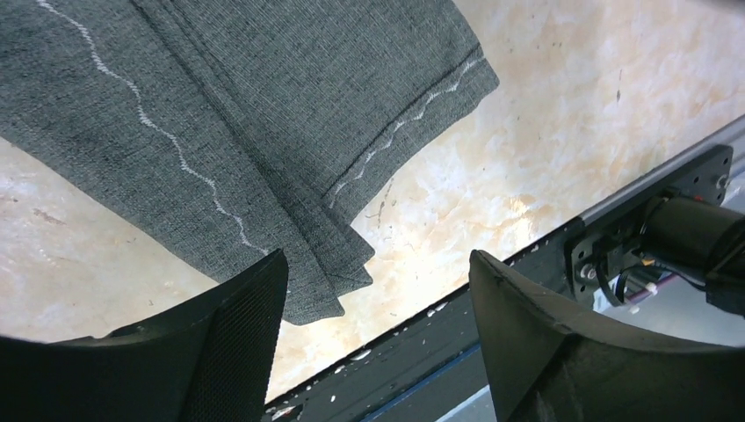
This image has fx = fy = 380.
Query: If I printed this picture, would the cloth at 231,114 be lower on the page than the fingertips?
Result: No.
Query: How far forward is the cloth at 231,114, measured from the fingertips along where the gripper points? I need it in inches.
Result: 2.3 inches more.
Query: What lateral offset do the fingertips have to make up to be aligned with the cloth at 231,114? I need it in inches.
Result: Roughly 2.6 inches left.
